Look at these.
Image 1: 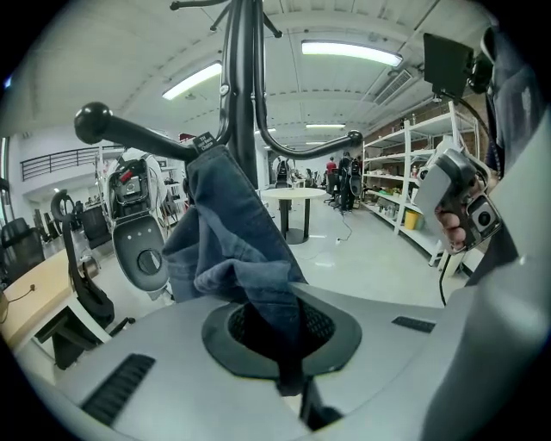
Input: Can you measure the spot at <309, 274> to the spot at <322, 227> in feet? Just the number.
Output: 4.2
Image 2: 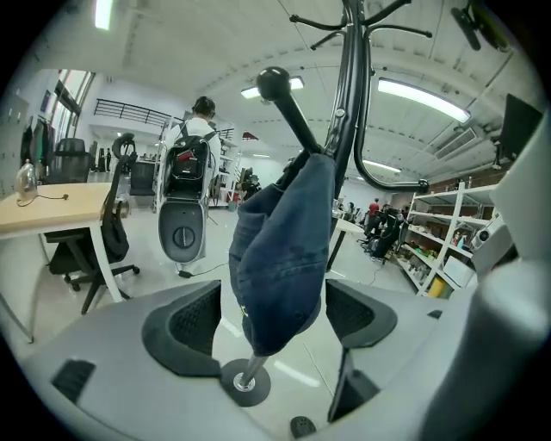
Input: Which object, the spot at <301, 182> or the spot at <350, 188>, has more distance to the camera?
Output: spot at <350, 188>
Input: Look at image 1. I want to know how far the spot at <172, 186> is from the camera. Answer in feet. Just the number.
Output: 8.7
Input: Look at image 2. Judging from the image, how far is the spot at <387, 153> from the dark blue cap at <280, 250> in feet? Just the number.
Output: 14.7
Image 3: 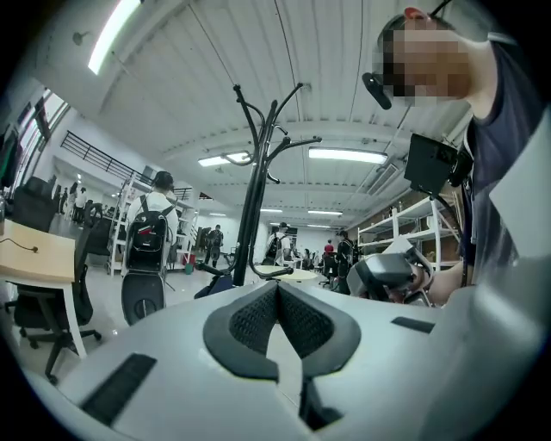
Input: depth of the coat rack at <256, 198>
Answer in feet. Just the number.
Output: 1.2
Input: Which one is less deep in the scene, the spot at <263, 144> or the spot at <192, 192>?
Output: spot at <263, 144>
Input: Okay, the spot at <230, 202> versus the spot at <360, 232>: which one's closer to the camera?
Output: spot at <360, 232>
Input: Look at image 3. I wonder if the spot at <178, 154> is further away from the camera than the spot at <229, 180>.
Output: Nope
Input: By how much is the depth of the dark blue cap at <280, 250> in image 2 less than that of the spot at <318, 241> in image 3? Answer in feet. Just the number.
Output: 15.1
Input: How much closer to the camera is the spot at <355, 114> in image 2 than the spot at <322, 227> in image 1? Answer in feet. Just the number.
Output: 7.7
